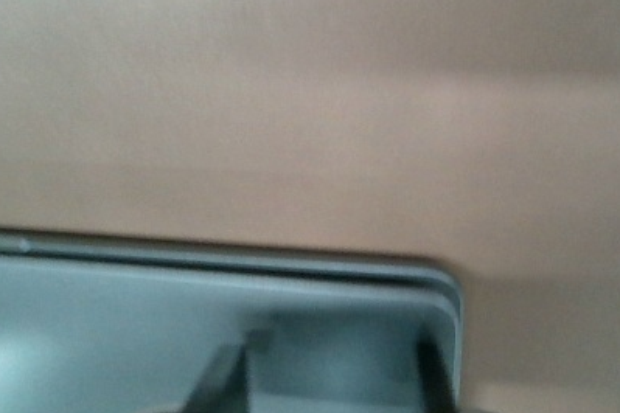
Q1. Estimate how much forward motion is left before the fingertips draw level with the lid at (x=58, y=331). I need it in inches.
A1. Still 0.9 in.

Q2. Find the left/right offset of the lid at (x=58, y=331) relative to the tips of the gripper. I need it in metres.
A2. It comes to 0.087 m left.

